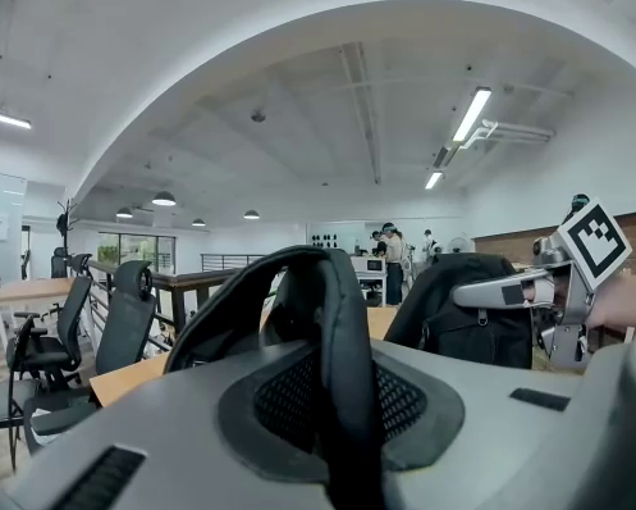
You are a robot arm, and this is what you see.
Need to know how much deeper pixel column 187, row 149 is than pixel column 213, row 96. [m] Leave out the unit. 1.55
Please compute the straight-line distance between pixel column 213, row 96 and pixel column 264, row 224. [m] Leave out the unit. 4.45
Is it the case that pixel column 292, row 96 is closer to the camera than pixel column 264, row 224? yep
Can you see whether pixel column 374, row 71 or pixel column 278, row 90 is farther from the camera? pixel column 278, row 90
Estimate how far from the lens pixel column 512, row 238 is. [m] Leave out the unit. 3.15
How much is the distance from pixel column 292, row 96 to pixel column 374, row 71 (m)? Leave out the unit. 1.44
